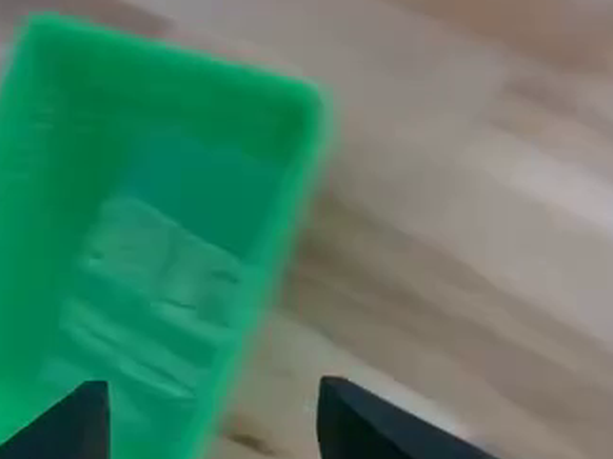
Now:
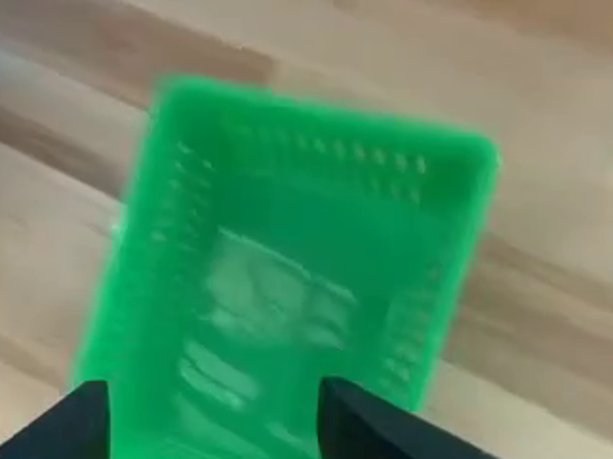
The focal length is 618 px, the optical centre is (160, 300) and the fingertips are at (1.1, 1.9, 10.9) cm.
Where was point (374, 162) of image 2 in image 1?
[221, 110]
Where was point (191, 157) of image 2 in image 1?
[58, 98]
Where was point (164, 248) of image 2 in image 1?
[30, 189]
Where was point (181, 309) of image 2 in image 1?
[56, 255]
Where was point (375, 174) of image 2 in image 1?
[225, 122]
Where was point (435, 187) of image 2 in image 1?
[277, 138]
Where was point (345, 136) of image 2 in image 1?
[193, 80]
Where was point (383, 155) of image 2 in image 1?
[228, 102]
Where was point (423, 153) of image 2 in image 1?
[260, 100]
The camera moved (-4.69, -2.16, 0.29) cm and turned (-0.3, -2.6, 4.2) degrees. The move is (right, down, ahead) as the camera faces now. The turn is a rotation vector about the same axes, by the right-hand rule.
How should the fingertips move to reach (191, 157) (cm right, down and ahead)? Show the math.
Same point in image 1: (58, 98)
Lens distortion: small
Without the rotation = (58, 98) rotated by (0.3, 2.6, -4.2) degrees = (72, 103)
Shift in x = 72 - 191 = -119 px
Pixels from centre = 72 - 160 = -88 px
Depth = (focal length × move right - pixels from centre × move ahead) / shift = (618 × (-4.69) - (-88) × 0.29) / (-119) = (-2898.42 - (-25.52)) / (-119) = -2872.9 / (-119) = 24.1 cm
Right of the camera = (x - centre x) × depth / focal length = (191 - 160) × 24.1 / 618 = 1.2 cm
Down from the camera = (y - centre y) × depth / focal length = (157 - 300) × 24.1 / 618 = -5.6 cm
Offset = (right, down, depth) - fingertips = (1.2, -5.6, 24.1) - (1.1, 1.9, 10.9) = (0.1, -7.5, 13.2) cm
Would closing now pinch that exact spot? no
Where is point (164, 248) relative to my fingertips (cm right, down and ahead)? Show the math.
Same point in image 1: (30, 189)
Lens distortion: small
Without the rotation = (30, 189) rotated by (0.3, 2.6, -4.2) degrees = (51, 195)
Shift in x = 51 - 164 = -113 px
Pixels from centre = 51 - 160 = -109 px
Depth = (focal length × move right - pixels from centre × move ahead) / shift = (618 × (-4.69) - (-109) × 0.29) / (-113) = (-2898.42 - (-31.61)) / (-113) = -2866.81 / (-113) = 25.4 cm
Right of the camera = (x - centre x) × depth / focal length = (164 - 160) × 25.4 / 618 = 0.2 cm
Down from the camera = (y - centre y) × depth / focal length = (248 - 300) × 25.4 / 618 = -2.1 cm
Offset = (right, down, depth) - fingertips = (0.2, -2.1, 25.4) - (1.1, 1.9, 10.9) = (-0.9, -4.0, 14.5) cm
Would closing now pinch that exact spot? no
